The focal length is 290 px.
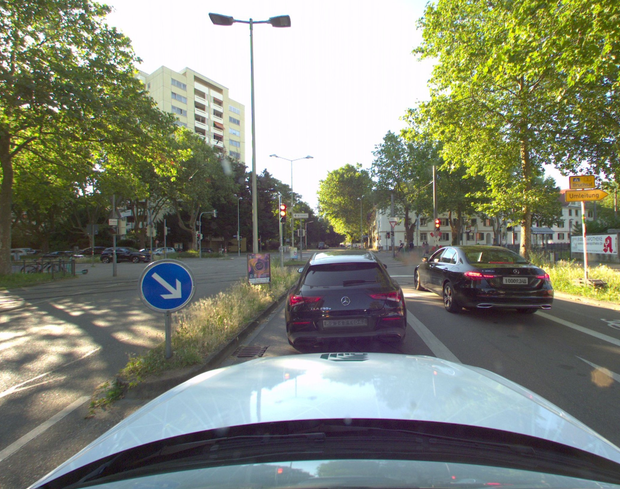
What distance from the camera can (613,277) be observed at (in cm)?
824

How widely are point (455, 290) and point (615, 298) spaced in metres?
4.70

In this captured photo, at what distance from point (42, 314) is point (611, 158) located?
22.5m

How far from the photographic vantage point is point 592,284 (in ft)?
24.3

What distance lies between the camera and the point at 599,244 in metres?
17.5

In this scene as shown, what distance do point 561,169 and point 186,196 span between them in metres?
44.8

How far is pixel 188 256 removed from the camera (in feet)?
136

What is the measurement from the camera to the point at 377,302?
3.70 m

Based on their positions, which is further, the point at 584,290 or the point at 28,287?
the point at 28,287

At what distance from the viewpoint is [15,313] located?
8267 millimetres

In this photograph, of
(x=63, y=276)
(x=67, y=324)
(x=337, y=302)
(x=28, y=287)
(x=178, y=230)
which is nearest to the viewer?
(x=337, y=302)

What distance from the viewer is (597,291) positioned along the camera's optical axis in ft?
23.6

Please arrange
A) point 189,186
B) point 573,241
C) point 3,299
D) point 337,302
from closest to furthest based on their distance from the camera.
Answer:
point 337,302, point 3,299, point 573,241, point 189,186

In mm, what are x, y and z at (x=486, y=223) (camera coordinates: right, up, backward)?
(37396, 4459, -57057)

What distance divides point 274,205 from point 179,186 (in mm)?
21402

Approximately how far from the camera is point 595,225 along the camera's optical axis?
22.3m

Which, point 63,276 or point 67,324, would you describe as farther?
point 63,276

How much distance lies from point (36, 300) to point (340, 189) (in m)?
55.7

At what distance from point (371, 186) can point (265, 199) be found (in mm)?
24892

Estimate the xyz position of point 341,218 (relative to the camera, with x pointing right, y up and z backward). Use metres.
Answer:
(7.62, 5.83, -65.73)

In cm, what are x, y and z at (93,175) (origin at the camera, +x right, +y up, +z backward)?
(-1147, 371, -1691)

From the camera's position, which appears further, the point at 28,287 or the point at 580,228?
the point at 580,228

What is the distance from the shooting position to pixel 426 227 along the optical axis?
5551 cm
